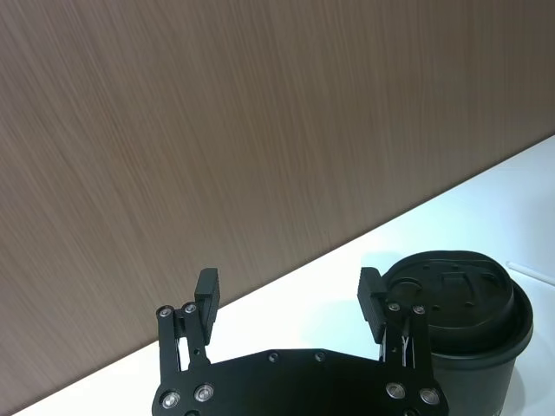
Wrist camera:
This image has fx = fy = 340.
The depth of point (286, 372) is 5 in.
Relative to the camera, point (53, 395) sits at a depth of 14 in.
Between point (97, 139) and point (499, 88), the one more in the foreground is point (97, 139).
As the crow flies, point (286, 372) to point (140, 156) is 11 in.
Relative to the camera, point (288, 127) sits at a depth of 15 in.
